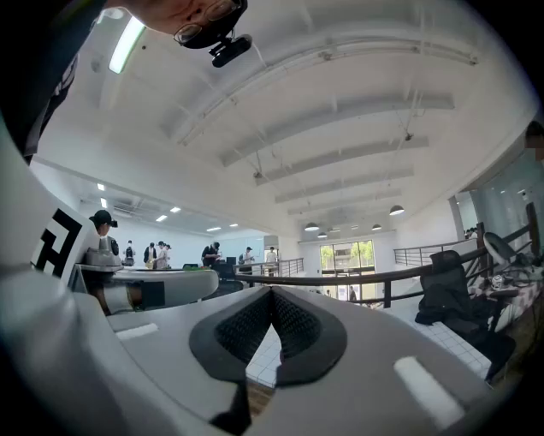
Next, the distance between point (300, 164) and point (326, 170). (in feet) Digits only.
3

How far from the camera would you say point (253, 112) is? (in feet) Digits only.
6

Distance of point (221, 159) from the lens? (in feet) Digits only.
10

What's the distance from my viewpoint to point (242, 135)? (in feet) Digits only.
8

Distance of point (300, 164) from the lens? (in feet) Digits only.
12

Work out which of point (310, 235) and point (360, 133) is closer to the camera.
point (360, 133)

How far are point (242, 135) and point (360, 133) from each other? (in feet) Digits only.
9

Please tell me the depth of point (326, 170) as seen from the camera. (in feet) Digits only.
12

